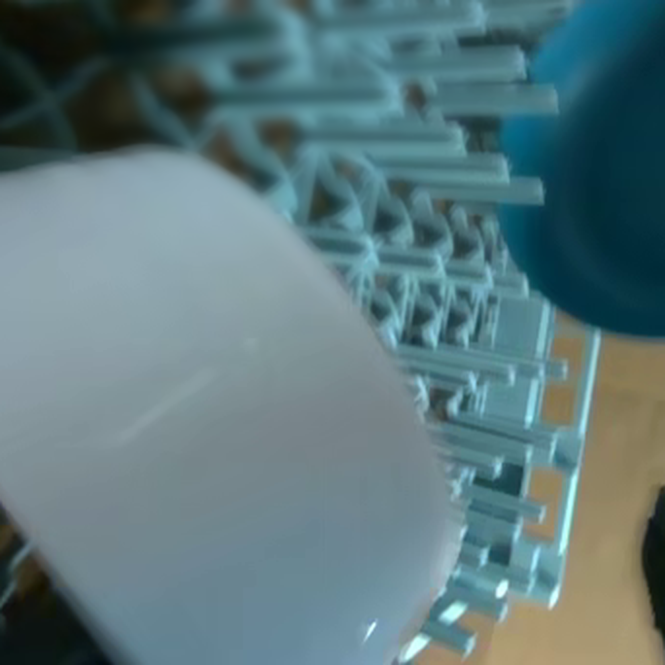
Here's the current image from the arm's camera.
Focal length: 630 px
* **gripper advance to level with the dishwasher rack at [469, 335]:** 364mm.
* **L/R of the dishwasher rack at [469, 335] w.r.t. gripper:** Right.
